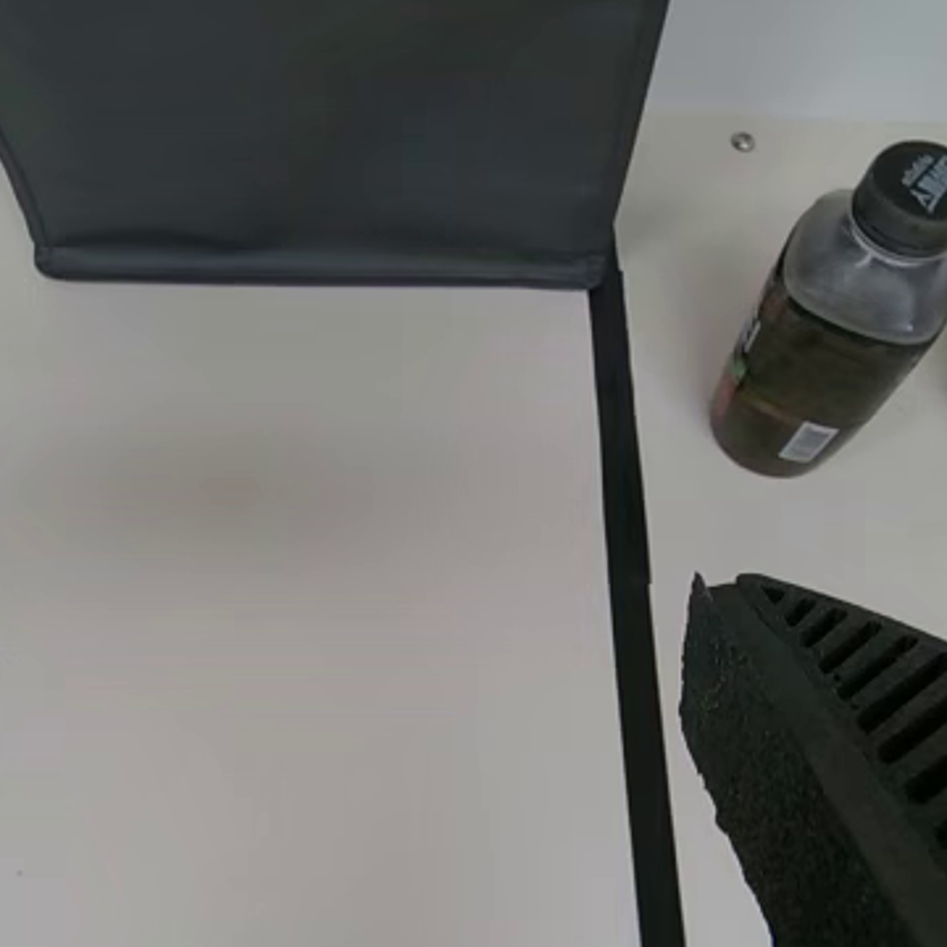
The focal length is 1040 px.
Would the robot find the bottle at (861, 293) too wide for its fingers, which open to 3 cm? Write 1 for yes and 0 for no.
1

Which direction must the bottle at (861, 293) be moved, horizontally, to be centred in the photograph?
left

